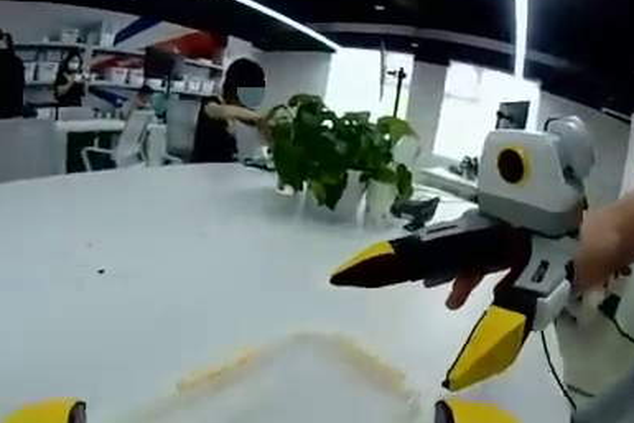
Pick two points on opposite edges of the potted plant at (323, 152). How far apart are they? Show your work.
True span ≈ 34.9 cm
Endpoints: (269, 139), (413, 176)
Span in pixels = √((413 - 269)² + (176 - 139)²) = 149 px
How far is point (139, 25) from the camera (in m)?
4.70
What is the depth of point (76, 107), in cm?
353.5
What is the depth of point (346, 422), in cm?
26.1
